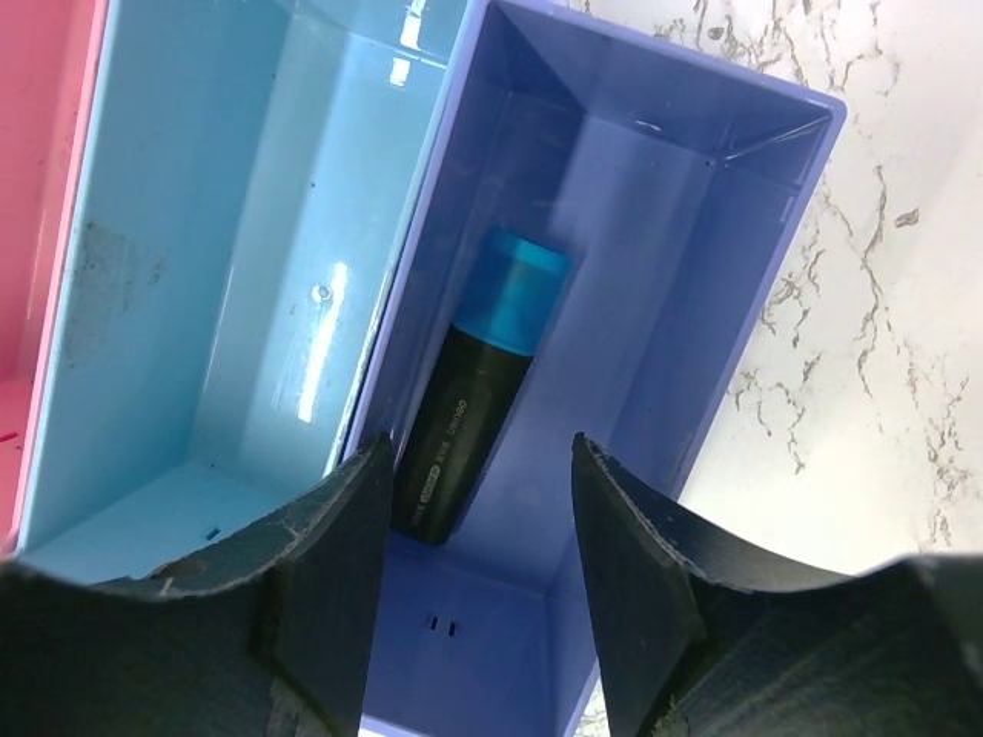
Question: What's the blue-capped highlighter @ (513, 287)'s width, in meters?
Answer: Looks like 0.026 m.

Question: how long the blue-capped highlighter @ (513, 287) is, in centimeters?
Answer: Roughly 10.3 cm.

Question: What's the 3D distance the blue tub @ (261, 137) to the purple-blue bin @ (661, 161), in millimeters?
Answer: That's roughly 127 mm.

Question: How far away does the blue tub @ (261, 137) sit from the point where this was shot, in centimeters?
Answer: Its depth is about 19.3 cm.

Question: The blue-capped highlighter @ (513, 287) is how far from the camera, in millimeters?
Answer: It's 178 mm away.

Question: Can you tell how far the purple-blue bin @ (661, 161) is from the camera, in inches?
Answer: It's about 7.1 in away.

